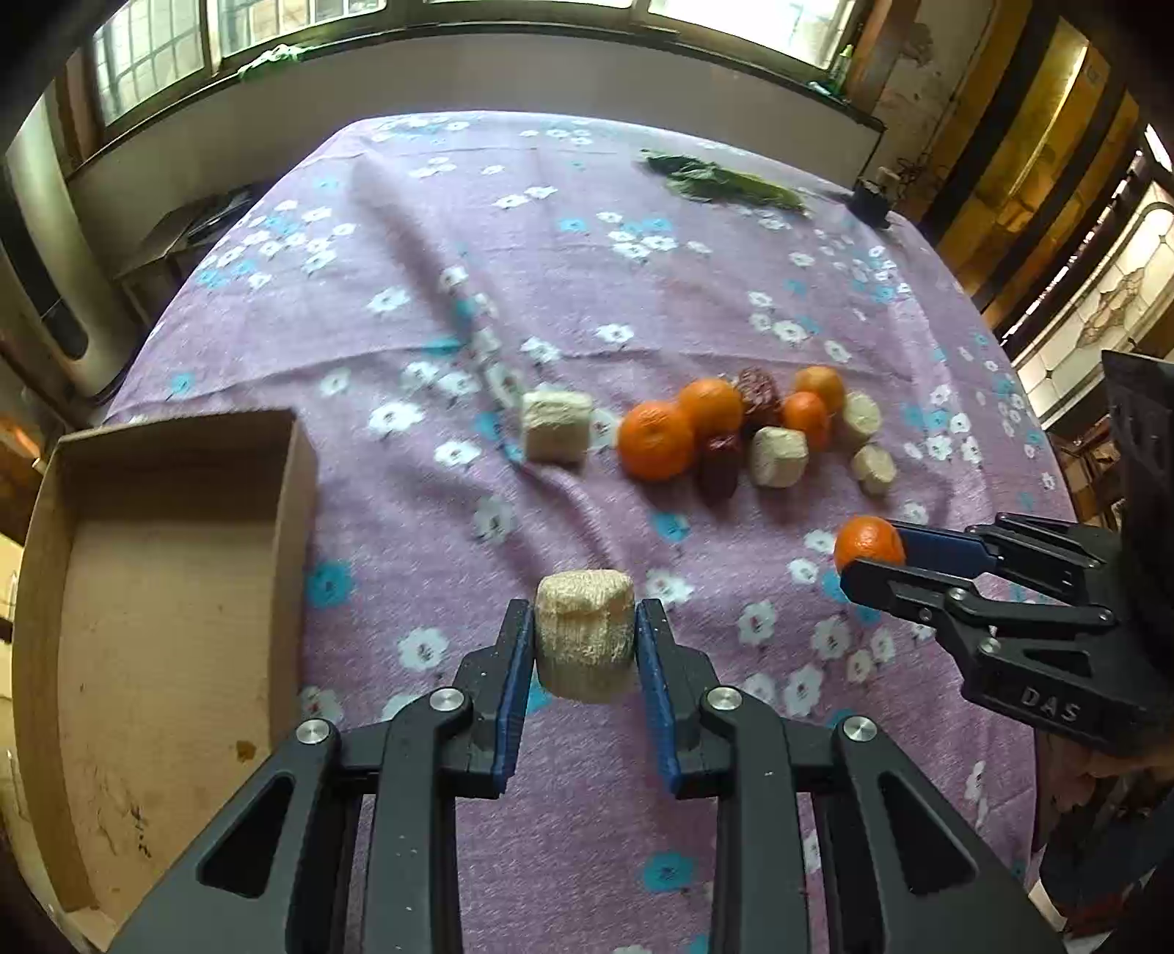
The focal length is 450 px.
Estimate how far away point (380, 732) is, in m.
0.071
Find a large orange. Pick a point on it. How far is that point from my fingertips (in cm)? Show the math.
Where the fingertips would meet: pixel (584, 611), depth ≈ 13.1 cm
Large orange: pixel (654, 442), depth ≈ 19.8 cm
Ahead = object depth - fingertip depth = 19.8 - 13.1 = 6.7 cm
Right of the fingertips ≈ 3.1 cm
Down from the fingertips ≈ -5.8 cm
Total distance = √(ahead² + right² + down²) = √(6.7² + 3.1² + (-5.8)²) = 9.4 cm
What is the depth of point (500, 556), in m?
0.191
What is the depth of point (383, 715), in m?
0.153
